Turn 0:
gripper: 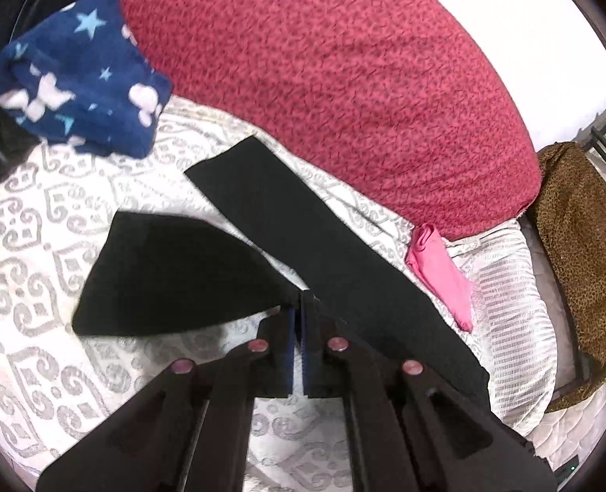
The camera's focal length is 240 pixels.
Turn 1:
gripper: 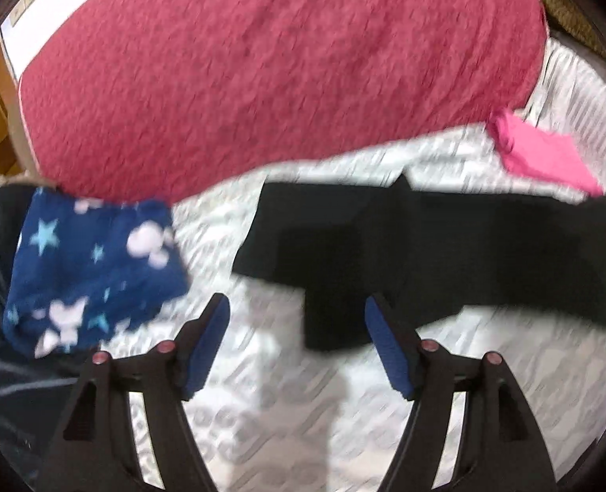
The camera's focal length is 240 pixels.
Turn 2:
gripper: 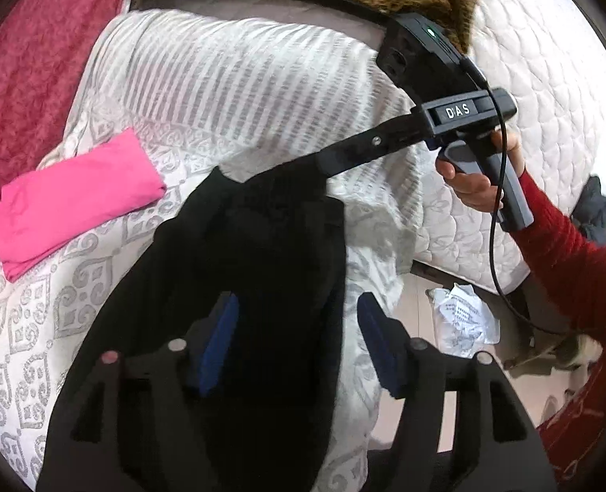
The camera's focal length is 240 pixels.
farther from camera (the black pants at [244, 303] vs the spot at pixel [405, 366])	The black pants at [244, 303].
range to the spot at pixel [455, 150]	15.6 centimetres.
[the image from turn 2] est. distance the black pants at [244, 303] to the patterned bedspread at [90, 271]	18.7 centimetres.
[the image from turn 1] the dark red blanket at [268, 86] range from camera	27.9 centimetres.
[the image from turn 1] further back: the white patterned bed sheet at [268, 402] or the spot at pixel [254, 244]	The spot at pixel [254, 244].
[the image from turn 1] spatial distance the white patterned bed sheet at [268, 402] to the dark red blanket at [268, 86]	37.6 centimetres.
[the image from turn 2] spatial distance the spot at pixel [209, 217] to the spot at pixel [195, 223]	1.7 centimetres.
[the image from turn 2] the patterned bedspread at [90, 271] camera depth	19.0 centimetres.
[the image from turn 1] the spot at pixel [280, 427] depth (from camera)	17.6 centimetres.
